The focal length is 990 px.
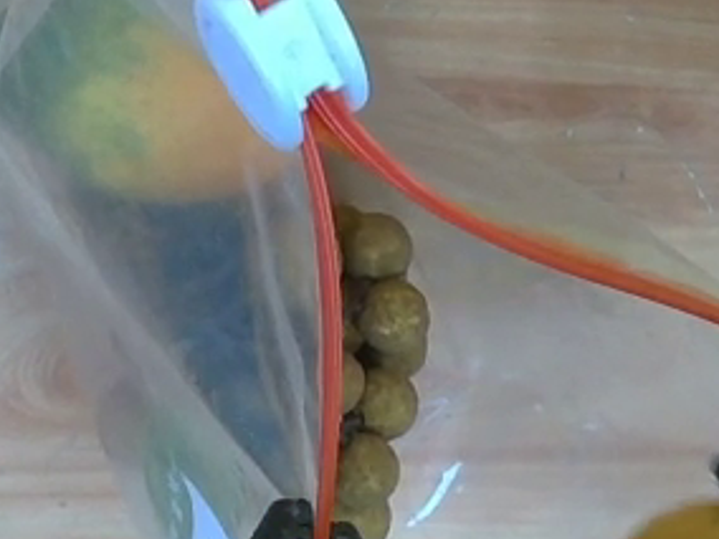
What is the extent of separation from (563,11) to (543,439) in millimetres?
165

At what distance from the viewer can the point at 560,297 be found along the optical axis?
398 millimetres

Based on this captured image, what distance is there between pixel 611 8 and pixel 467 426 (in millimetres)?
165

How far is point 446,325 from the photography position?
1.268 ft

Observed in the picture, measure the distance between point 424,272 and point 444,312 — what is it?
18 mm

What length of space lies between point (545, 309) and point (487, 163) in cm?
6.4

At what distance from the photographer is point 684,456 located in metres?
0.429

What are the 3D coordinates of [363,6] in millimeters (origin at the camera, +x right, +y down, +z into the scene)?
(1, -89, 356)

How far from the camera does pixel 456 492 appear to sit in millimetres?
401

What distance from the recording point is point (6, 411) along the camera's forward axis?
345 millimetres

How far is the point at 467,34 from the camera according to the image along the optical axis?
1.208 feet

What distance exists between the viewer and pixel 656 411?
16.56 inches

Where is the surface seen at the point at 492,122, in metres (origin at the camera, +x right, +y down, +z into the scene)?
(0.048, -0.053, 0.377)

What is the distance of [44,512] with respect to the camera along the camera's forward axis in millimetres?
355

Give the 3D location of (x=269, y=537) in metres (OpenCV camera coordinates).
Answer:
(-0.012, 0.035, 0.127)

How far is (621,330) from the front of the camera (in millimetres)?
408
